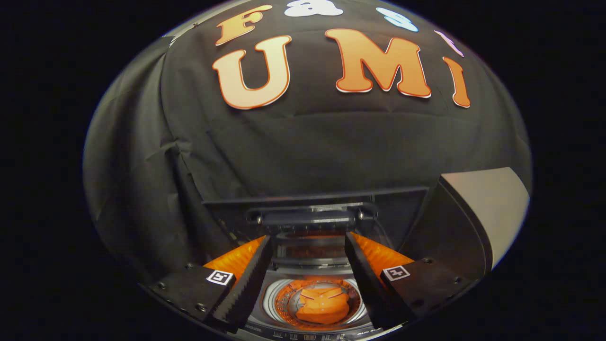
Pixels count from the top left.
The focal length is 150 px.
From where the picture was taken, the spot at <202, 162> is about 549 mm away.
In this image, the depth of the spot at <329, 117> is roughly 467 mm.
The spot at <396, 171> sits 543 mm from the camera.
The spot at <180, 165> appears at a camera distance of 466 mm.
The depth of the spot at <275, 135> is 522 mm.
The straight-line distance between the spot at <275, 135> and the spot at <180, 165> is 434 mm.
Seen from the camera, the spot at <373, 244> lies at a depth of 112 mm.
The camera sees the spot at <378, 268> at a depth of 74 mm.
